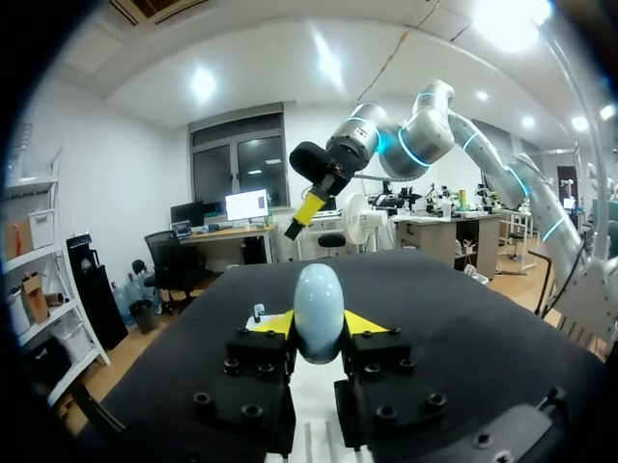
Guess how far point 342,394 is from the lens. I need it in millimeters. I'd estimate 133 mm.
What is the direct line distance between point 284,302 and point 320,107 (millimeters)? Looks like 2933 mm.
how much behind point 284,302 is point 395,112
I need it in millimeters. 1972 mm behind.
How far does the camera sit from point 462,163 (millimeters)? 2529 mm.
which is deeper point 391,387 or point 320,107 Point 320,107 is further.
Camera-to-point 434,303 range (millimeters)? Its depth is about 317 mm.
